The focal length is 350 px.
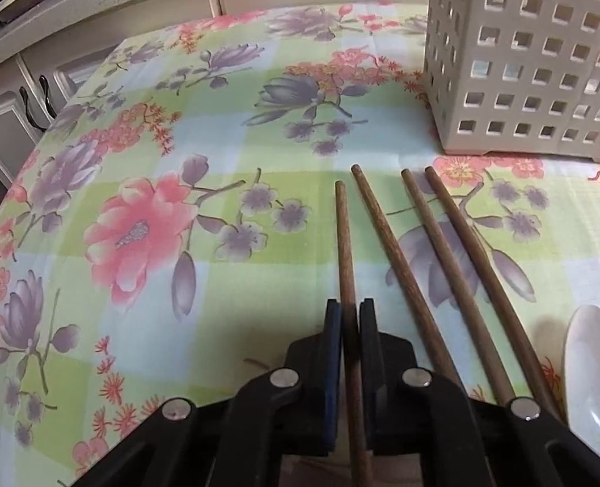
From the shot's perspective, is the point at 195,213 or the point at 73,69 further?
the point at 73,69

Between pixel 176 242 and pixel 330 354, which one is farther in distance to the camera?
pixel 176 242

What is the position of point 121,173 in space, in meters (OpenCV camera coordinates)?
(-0.122, -0.045, 0.212)

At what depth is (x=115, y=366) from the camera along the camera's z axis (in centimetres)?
14.1

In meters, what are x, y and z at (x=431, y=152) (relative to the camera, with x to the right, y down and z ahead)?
(0.074, -0.051, 0.183)

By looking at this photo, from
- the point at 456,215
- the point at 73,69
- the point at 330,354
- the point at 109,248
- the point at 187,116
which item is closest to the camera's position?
the point at 330,354

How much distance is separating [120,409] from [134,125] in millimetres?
203

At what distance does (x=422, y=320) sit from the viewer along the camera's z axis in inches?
5.15

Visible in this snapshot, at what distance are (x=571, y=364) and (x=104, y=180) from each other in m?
0.27

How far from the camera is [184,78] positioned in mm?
269

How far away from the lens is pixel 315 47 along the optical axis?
267mm

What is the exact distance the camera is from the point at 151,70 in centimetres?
29.3

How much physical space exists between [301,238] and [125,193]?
121mm

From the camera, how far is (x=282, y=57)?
26.3 centimetres

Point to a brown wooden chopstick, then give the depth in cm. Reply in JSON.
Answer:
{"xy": [344, 244], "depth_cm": 15.8}

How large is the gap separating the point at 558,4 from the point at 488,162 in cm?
10.0

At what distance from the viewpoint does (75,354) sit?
14.6 cm

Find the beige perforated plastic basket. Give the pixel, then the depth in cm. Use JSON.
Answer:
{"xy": [540, 51], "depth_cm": 11.2}

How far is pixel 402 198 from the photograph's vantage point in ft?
0.55
